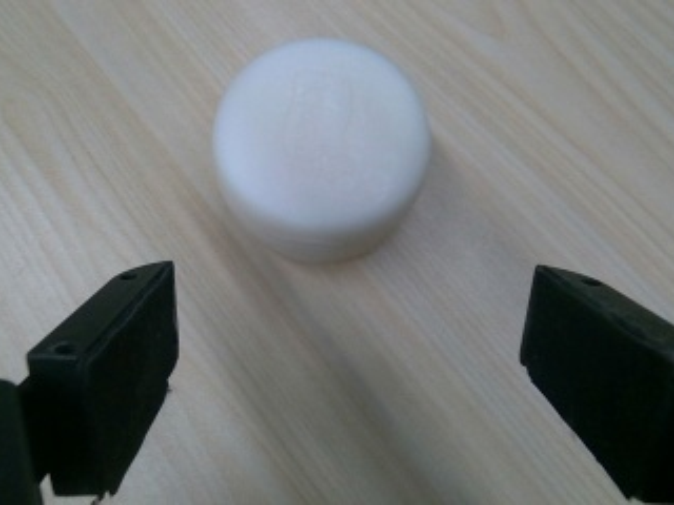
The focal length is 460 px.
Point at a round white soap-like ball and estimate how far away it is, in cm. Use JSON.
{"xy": [323, 142], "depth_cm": 12.8}
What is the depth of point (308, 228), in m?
0.12
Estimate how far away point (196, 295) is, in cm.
15.4
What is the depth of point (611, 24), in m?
0.18
